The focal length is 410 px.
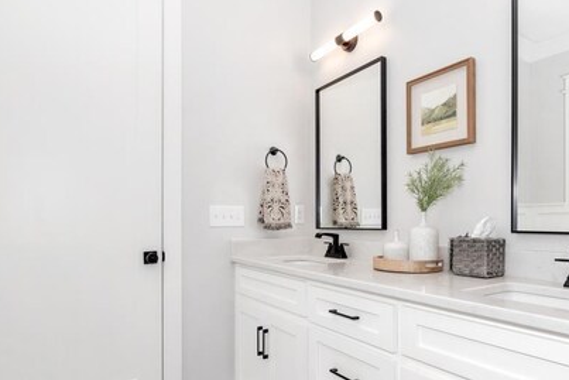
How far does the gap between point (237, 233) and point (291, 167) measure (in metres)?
0.53

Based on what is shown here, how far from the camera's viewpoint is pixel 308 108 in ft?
8.54

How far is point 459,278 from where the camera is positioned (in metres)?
1.39

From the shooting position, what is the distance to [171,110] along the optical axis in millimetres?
2163

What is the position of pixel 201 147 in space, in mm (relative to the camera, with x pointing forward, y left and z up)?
(2245, 433, 214)

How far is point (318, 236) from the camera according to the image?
2407 mm

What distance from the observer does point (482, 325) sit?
3.07 feet

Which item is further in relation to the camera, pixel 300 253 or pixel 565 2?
pixel 300 253

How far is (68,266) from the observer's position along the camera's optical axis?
1894 millimetres

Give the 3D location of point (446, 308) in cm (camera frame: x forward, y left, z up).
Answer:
(102, -42, -31)

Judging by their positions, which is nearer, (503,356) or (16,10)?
(503,356)

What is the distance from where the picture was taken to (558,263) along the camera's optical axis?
1.28m

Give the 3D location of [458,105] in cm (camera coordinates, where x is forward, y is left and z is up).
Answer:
(167, -71, 34)

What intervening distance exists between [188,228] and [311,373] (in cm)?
101

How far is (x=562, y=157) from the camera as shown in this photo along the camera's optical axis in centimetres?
131

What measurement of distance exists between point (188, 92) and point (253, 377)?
1.50 metres

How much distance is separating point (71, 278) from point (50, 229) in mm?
237

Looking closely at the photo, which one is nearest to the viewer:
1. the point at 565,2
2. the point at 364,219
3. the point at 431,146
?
the point at 565,2

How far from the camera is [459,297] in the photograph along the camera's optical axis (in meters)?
1.02

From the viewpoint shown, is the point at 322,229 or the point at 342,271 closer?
the point at 342,271

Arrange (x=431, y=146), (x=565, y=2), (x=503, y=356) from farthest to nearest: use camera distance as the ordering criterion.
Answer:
(x=431, y=146), (x=565, y=2), (x=503, y=356)

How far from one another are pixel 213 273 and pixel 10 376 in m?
0.97

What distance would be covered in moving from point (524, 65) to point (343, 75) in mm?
1049
